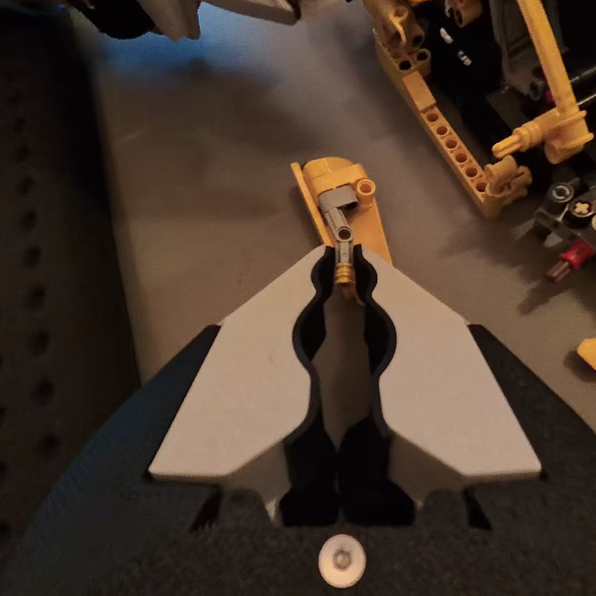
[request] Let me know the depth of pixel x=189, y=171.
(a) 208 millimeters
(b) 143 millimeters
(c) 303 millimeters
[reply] a
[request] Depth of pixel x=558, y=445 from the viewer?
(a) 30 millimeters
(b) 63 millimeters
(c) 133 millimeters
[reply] b
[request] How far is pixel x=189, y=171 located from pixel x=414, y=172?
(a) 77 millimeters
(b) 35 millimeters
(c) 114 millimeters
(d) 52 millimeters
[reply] c
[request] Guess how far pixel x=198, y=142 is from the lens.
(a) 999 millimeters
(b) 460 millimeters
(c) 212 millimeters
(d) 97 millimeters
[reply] c
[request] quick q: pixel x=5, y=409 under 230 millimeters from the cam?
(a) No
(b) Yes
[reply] b
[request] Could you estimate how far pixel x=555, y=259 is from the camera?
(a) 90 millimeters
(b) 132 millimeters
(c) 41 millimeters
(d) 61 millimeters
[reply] b
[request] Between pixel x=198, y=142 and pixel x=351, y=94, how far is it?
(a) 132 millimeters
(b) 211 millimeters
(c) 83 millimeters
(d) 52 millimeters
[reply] c
